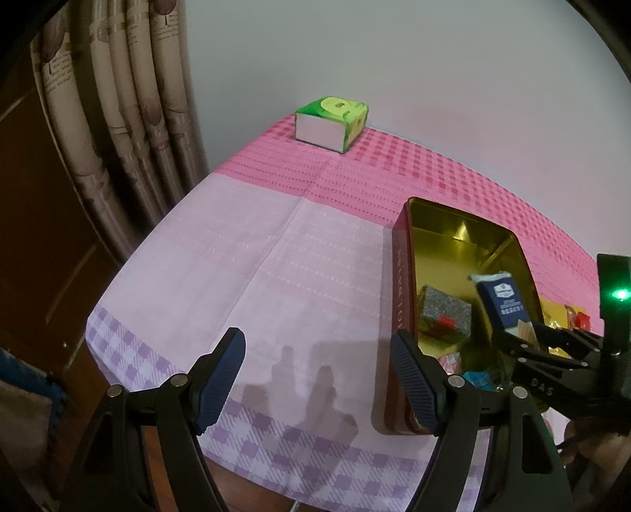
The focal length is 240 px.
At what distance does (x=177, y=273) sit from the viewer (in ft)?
0.734

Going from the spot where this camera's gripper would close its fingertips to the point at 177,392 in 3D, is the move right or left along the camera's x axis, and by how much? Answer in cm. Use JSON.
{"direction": "left", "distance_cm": 4.6}

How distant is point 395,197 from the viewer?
0.326m

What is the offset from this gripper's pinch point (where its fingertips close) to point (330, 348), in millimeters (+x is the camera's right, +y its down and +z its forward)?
(13, 35, 70)

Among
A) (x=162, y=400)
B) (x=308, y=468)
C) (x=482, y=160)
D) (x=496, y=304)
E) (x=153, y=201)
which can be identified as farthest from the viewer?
(x=153, y=201)

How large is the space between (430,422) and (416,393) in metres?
0.016

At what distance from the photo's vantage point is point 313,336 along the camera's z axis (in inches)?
8.09

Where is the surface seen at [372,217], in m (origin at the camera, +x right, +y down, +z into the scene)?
(0.072, -0.062, 0.296)

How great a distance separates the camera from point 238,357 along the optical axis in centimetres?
9.8

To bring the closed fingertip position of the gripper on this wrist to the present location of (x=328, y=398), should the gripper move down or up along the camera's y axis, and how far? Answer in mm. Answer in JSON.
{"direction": "down", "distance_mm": 72}

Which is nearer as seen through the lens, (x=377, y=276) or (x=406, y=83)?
(x=377, y=276)

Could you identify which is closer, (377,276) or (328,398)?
(328,398)

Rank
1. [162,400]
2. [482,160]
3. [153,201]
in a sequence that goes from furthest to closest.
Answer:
[153,201], [482,160], [162,400]

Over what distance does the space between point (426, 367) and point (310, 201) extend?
10.10 inches

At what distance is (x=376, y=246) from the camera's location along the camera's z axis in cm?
27.0

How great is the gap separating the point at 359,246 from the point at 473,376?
0.184m

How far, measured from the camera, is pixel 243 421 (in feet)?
0.513

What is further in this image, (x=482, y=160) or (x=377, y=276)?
(x=482, y=160)

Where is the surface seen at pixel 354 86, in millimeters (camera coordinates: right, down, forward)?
(81, -380, 403)

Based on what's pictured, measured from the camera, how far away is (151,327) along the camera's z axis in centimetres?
18.8

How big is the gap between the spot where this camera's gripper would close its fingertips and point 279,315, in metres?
0.089

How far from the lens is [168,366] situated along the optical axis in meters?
0.171

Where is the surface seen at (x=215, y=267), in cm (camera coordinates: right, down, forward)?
(-10.3, 0.0, 23.3)

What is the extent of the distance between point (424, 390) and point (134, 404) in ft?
0.336

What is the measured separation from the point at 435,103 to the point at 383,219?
31.8 cm

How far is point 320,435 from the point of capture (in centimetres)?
15.7

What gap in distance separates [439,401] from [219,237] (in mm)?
255
